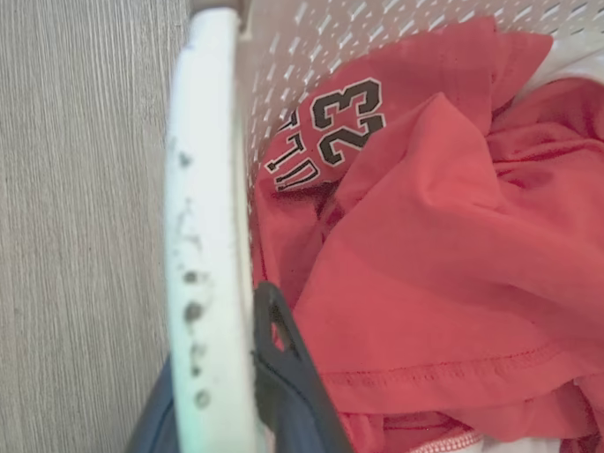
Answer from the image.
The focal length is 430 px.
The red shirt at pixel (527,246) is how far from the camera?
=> 14.3 centimetres.
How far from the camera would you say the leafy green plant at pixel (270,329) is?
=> Not in frame.
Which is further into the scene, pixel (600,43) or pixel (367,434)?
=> Pixel (600,43).
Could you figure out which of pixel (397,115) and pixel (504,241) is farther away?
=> Pixel (397,115).
